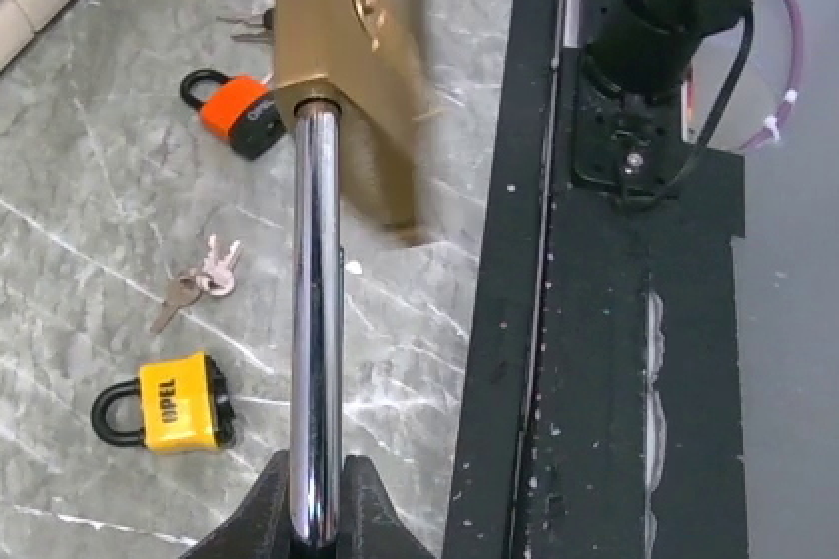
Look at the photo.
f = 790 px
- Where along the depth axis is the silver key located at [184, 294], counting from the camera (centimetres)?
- 43.7 cm
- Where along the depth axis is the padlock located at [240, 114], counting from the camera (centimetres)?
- 46.2 cm
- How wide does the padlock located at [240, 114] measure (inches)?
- 1.7 in
